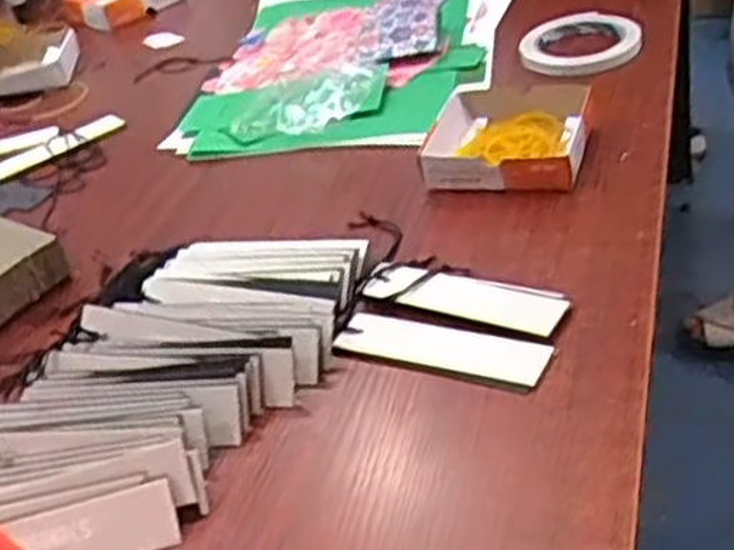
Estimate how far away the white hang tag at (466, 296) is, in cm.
58.4
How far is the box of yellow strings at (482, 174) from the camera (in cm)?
72.7
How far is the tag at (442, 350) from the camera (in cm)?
55.4
